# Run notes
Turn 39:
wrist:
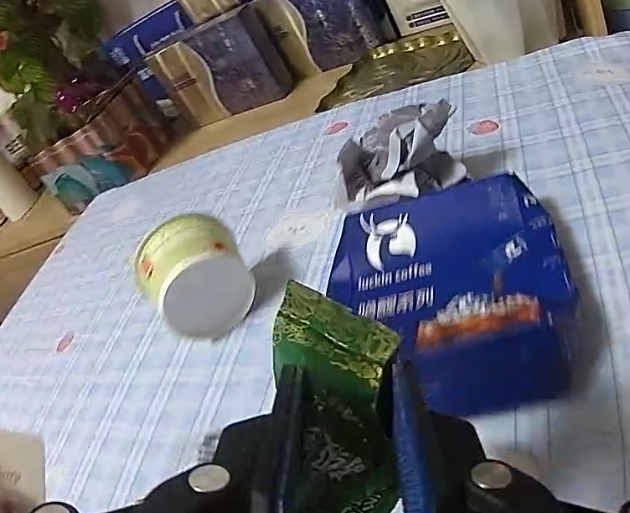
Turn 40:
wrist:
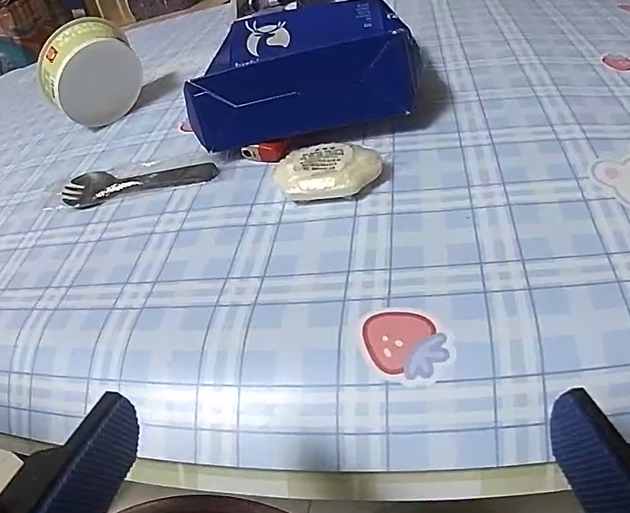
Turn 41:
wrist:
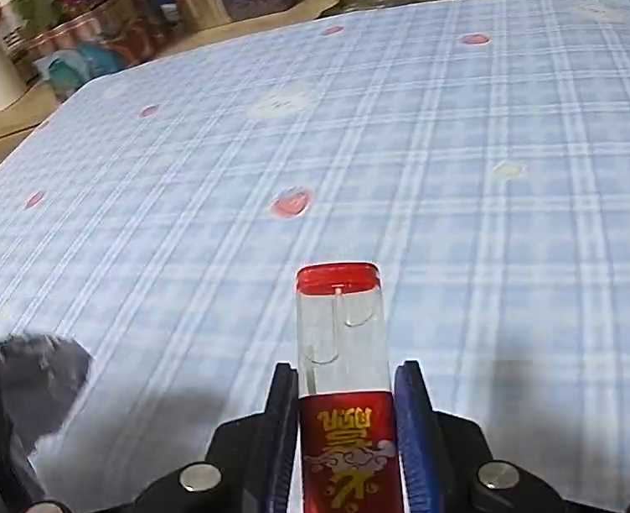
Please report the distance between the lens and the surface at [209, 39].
81.8 cm
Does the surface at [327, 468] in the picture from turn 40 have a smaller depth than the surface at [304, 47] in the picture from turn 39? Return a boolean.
true
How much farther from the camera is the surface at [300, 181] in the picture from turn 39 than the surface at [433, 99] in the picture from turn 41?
14.4 cm
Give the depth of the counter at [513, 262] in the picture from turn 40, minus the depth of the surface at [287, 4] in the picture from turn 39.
-56.7 cm
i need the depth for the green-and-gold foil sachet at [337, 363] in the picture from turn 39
12.3 cm
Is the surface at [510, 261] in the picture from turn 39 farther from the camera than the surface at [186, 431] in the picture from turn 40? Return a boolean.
true
